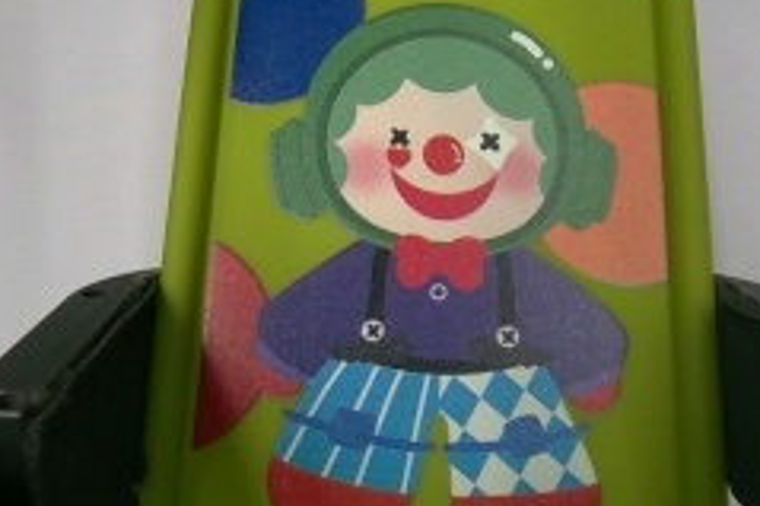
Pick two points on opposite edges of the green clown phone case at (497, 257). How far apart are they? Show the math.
Actual size ~ 6.7 cm
Edge pixels: (166, 257), (707, 257)
Apparent size = 707 - 166 = 541 px
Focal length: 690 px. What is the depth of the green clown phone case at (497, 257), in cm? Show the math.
Depth = focal length * actual size / apparent size = 690 * 6.7 / 541 = 8.5 cm
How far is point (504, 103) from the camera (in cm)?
9.1
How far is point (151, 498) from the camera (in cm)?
8.1
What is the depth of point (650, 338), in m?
0.084
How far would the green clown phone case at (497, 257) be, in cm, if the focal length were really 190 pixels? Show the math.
Depth = focal length * actual size / apparent size = 190 * 6.7 / 541 = 2.4 cm
